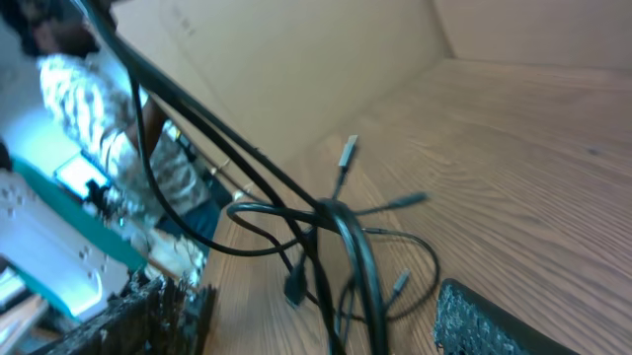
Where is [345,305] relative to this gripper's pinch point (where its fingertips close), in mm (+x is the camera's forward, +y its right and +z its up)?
(311, 40, -129)

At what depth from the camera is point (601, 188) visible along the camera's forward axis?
0.330m

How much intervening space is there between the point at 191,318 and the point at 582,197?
1.888ft

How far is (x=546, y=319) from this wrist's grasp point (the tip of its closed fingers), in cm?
27.4

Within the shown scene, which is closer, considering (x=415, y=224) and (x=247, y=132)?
(x=415, y=224)

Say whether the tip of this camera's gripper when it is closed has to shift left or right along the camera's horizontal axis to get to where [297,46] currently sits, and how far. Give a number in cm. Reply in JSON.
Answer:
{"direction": "left", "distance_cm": 4.3}

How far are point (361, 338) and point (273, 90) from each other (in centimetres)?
70.8

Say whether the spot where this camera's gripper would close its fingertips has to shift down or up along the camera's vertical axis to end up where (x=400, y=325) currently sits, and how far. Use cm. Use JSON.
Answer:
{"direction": "down", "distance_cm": 12.5}

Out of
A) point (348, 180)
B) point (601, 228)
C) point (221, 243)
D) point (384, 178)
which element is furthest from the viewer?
point (221, 243)

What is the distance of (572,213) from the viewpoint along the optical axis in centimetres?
32.7

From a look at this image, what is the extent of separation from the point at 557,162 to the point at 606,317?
206 mm

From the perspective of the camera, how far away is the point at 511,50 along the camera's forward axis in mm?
648

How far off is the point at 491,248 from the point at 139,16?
0.892m

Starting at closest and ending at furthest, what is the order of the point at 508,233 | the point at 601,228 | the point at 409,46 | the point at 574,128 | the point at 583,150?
the point at 601,228, the point at 508,233, the point at 583,150, the point at 574,128, the point at 409,46

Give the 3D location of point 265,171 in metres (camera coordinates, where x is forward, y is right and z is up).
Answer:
(0.993, -0.150, 0.015)

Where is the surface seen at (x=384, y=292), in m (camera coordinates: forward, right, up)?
(0.388, 0.086, -0.141)

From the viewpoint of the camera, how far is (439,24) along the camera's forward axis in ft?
2.923

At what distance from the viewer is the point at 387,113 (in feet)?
2.730

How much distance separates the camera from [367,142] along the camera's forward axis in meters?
0.760

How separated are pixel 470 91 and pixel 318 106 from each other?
414mm

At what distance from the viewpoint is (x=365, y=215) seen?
53.4cm

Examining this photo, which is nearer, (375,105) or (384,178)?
(384,178)

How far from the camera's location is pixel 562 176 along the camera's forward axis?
1.211 feet

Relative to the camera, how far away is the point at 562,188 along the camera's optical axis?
356 mm

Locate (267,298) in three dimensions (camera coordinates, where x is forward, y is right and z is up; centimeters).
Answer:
(50.9, -7.4, -19.5)

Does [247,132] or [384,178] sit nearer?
[384,178]

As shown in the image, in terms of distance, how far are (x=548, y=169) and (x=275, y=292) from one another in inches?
16.49
